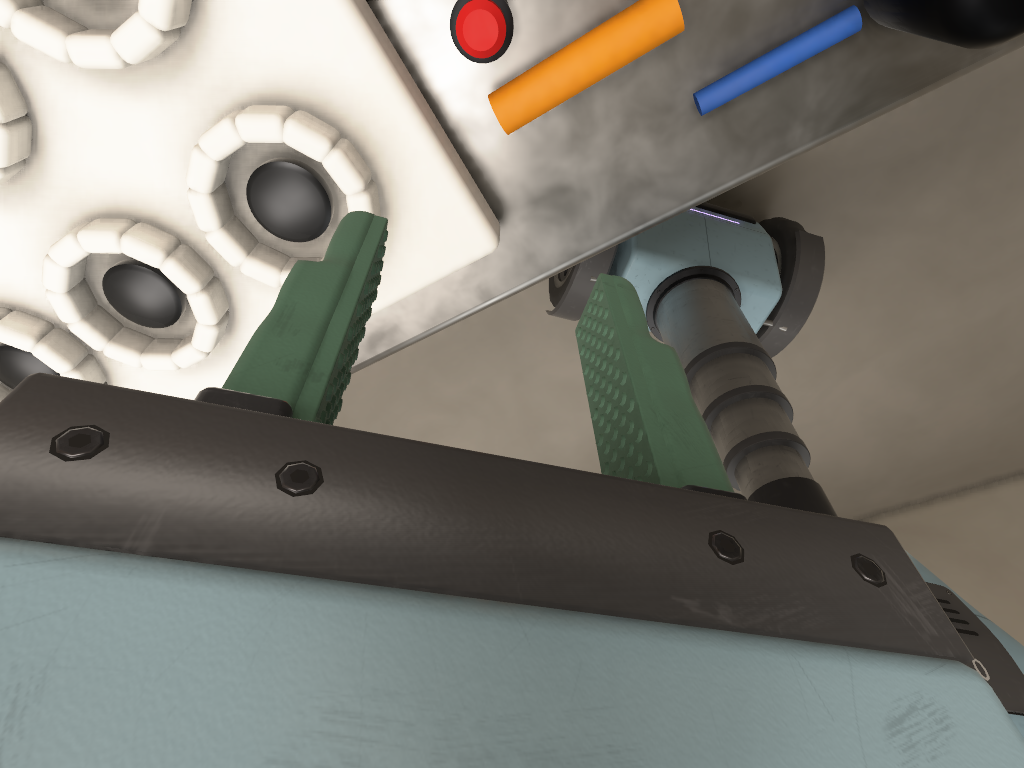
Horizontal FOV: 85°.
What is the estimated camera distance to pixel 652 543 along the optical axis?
0.07 meters

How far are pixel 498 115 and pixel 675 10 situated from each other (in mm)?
154

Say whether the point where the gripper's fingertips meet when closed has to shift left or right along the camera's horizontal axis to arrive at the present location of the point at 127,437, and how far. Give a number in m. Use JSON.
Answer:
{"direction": "left", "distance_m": 0.033}

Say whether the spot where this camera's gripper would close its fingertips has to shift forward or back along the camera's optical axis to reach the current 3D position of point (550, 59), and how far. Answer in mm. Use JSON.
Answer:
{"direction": "forward", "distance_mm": 303}

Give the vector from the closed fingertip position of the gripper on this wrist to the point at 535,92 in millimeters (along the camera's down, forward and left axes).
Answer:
(-211, 308, -26)

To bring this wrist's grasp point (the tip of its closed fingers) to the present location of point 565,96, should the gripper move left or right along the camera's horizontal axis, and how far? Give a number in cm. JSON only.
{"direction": "right", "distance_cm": 5.1}

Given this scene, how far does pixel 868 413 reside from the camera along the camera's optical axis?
187.2 cm

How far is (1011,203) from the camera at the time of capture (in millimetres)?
1416

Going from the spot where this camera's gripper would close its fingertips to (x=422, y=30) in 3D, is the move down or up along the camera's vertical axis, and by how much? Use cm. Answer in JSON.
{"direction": "up", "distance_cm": 26.4}

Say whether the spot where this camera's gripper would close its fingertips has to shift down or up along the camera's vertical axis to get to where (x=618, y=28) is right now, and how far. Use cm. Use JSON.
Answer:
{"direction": "up", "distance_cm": 24.8}

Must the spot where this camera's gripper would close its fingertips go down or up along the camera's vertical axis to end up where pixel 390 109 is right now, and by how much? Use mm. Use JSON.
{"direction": "up", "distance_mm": 193}

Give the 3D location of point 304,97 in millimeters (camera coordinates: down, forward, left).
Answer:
(-228, 443, 165)

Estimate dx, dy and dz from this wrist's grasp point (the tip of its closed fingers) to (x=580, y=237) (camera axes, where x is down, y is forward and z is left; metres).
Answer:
(-0.123, 0.426, -0.077)

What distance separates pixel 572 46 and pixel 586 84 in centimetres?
3.0

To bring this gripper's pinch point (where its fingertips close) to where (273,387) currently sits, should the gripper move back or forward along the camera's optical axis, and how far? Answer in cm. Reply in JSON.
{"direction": "back", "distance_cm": 6.6}

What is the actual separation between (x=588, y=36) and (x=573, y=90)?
39 mm

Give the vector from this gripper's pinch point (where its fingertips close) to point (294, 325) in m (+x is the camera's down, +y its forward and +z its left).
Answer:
(0.018, -0.054, 0.031)

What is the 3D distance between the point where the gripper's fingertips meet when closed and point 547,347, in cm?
156.2

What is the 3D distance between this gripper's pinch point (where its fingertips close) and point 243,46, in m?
0.41

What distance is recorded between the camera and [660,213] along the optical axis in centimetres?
55.9
